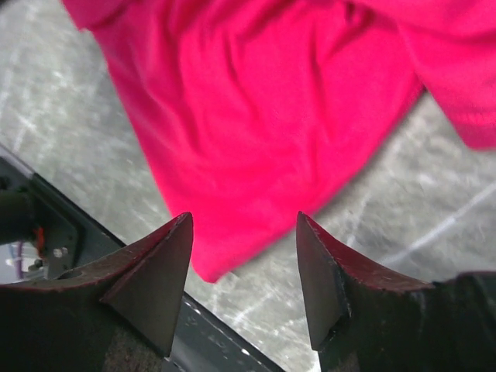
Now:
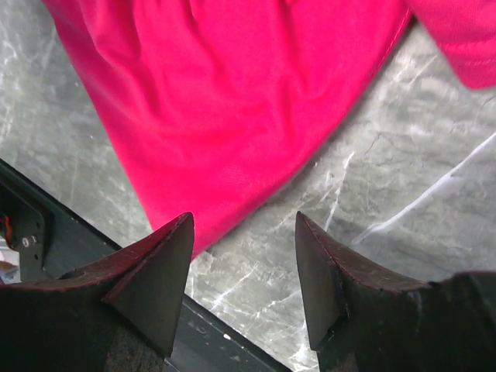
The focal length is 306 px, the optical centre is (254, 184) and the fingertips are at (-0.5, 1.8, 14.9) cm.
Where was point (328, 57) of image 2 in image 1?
[352, 114]
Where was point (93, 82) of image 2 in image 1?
[137, 114]
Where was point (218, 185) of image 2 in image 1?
[247, 214]
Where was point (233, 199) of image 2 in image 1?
[261, 227]
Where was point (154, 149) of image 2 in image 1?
[190, 178]
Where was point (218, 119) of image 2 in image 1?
[252, 157]
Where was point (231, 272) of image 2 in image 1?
[253, 292]
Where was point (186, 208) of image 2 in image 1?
[217, 232]
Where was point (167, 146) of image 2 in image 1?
[202, 176]
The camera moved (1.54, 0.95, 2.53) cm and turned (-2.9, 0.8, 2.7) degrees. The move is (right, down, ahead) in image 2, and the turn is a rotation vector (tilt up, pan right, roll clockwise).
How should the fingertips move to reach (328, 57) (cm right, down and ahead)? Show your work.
Same point in image 1: (352, 114)
Lens distortion: small
Corrected for the turn = (352, 114) rotated by (2.9, -0.8, -2.7) degrees = (345, 93)
Shift in y = 93 - 57 = 36 px
Pixels from centre = 93 - 184 = -91 px
Depth = (focal length × move down - pixels from centre × move ahead) / shift = (306 × 0.95 - (-91) × 2.53) / 36 = (290.7 - (-230.23)) / 36 = 520.93 / 36 = 14.5 cm
Right of the camera = (x - centre x) × depth / focal length = (328 - 254) × 14.5 / 306 = 3.5 cm
Down from the camera = (y - centre y) × depth / focal length = (57 - 184) × 14.5 / 306 = -6.0 cm
From the fingertips = (right, down, depth) - fingertips = (3.5, -6.0, 14.5) - (-0.5, 1.8, 14.9) = (4.0, -7.8, -0.4) cm
Between the fingers? no
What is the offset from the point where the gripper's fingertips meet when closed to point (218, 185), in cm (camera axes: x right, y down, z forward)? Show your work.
Same point in image 1: (247, 214)
Lens distortion: small
Corrected for the turn = (247, 214) rotated by (2.9, -0.8, -2.7) degrees = (244, 199)
Shift in x = 244 - 218 = 26 px
Pixels from centre = 244 - 254 = -10 px
Depth = (focal length × move right - pixels from centre × move ahead) / shift = (306 × 1.54 - (-10) × 2.53) / 26 = (471.24 - (-25.3)) / 26 = 496.54 / 26 = 19.1 cm
Right of the camera = (x - centre x) × depth / focal length = (218 - 254) × 19.1 / 306 = -2.2 cm
Down from the camera = (y - centre y) × depth / focal length = (185 - 184) × 19.1 / 306 = 0.1 cm
From the fingertips = (right, down, depth) - fingertips = (-2.2, 0.1, 19.1) - (-0.5, 1.8, 14.9) = (-1.7, -1.7, 4.2) cm
Between the fingers? no
